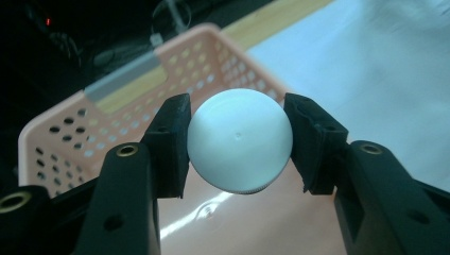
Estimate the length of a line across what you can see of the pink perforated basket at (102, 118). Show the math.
True size ≈ 21.5 cm
Edges: (19, 155), (250, 59)
Apparent size = √((250 - 19)² + (155 - 59)²) = 250 px
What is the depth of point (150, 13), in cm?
148.2
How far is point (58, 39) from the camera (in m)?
1.38
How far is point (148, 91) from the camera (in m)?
0.25
